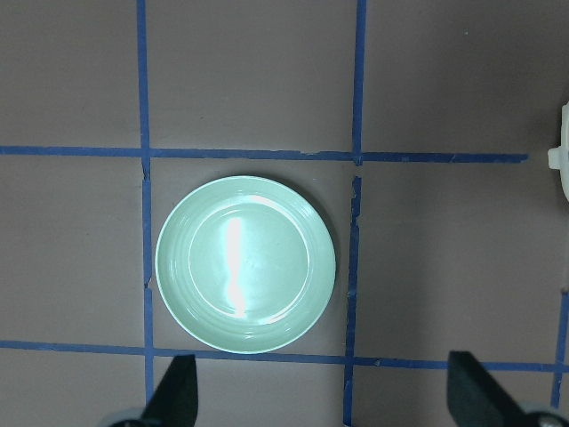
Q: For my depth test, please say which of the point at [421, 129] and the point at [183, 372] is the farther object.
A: I'd go with the point at [421, 129].
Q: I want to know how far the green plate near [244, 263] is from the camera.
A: Roughly 48.3 centimetres from the viewpoint.
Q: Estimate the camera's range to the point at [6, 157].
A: The point at [6, 157] sits about 48.6 centimetres away.
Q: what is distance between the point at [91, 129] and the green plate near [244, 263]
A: approx 23.7 centimetres
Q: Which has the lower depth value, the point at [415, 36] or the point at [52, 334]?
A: The point at [415, 36] is closer to the camera.
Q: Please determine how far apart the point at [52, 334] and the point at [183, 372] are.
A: approx 46.8 centimetres
